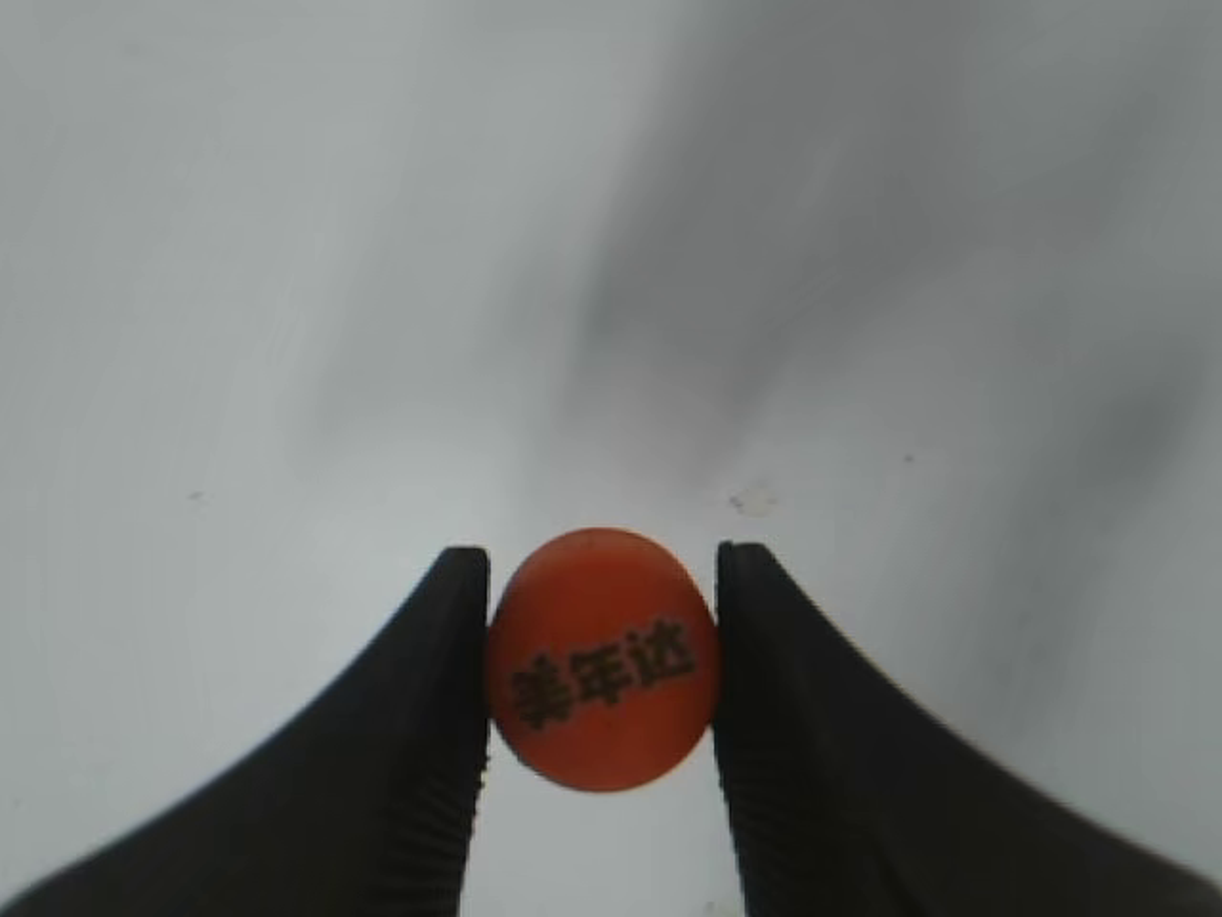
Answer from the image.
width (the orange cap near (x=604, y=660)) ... 2.6 cm
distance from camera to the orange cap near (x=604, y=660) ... 10.4 cm
